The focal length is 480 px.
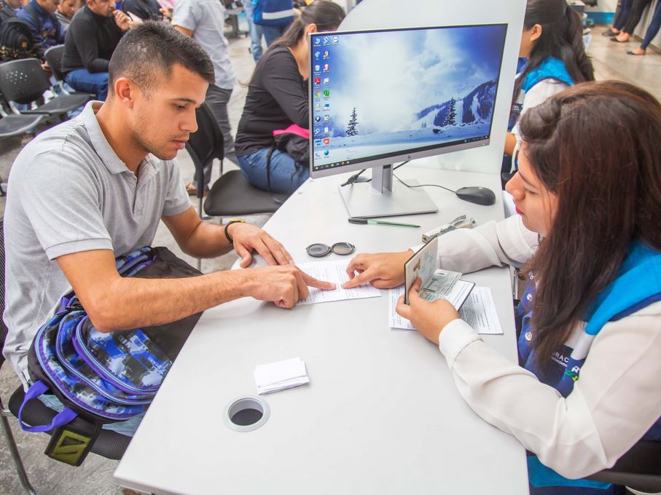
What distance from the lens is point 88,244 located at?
105 centimetres

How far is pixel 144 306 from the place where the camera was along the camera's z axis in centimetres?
104

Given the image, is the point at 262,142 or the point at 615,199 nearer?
the point at 615,199

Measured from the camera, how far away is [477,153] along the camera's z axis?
6.12 ft

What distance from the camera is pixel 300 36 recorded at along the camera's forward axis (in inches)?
94.0

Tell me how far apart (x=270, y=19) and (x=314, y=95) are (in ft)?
12.6

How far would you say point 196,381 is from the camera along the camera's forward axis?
3.07ft

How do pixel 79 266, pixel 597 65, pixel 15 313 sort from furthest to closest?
pixel 597 65 > pixel 15 313 > pixel 79 266

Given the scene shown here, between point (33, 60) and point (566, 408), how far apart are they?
4.58m

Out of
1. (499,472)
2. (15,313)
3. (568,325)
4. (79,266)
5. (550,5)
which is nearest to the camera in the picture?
(499,472)

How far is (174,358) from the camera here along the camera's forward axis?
1.11 meters

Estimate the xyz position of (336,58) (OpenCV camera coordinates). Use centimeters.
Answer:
(2, -51, 130)

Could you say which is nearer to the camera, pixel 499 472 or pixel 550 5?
pixel 499 472

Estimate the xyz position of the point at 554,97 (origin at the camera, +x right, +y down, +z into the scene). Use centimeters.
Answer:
(41, -27, 87)

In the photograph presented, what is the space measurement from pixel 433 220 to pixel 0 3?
5571mm

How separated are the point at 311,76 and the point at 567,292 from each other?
85 centimetres

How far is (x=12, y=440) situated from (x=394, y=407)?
3.92 ft

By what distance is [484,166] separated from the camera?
188 cm

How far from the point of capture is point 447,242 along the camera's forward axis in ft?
4.25

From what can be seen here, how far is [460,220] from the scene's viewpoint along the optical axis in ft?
4.89

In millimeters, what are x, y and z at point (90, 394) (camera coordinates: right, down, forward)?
(-511, 314, 1028)

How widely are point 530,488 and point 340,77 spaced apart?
113 cm

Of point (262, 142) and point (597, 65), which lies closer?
point (262, 142)
